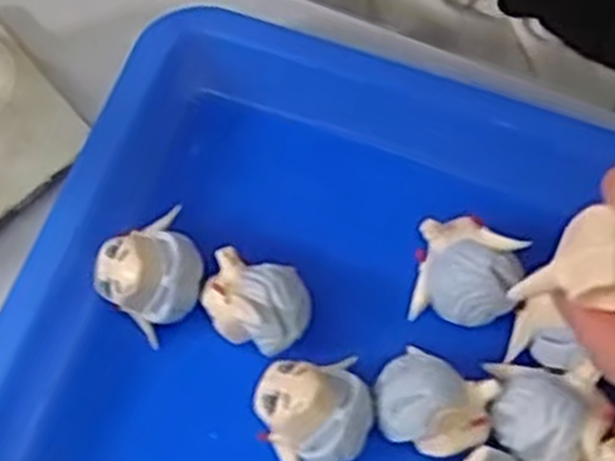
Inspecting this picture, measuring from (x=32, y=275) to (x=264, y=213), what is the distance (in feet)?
0.242

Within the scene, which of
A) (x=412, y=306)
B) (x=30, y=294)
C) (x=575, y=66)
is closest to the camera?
(x=30, y=294)

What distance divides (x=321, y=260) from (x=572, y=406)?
7.6cm

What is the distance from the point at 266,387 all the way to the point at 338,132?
3.55 inches

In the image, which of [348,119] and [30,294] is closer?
[30,294]

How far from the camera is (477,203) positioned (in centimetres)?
28.6

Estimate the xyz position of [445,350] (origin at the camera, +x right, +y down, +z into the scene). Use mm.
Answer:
(36, 32, 264)

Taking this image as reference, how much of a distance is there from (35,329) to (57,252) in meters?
0.021

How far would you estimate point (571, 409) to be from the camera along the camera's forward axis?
0.240 metres

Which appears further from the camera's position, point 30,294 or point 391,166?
point 391,166

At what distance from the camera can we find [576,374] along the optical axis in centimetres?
25.0

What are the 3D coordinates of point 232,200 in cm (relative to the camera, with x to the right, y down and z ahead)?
(-2.3, -0.9, 27.9)

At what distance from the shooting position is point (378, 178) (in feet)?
0.946

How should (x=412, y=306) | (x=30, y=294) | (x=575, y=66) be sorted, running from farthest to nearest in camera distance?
(x=575, y=66)
(x=412, y=306)
(x=30, y=294)

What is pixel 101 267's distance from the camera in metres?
0.247

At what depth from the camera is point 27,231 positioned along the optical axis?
0.269 meters

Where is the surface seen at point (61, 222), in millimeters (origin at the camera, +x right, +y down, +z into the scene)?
(-66, -2, 246)

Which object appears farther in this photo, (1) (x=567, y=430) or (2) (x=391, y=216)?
(2) (x=391, y=216)

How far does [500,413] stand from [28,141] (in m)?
0.151

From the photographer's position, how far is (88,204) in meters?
0.250

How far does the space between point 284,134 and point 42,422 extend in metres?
0.112

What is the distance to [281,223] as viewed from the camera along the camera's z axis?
0.279 meters

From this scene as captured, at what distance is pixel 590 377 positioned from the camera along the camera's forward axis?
0.248 metres
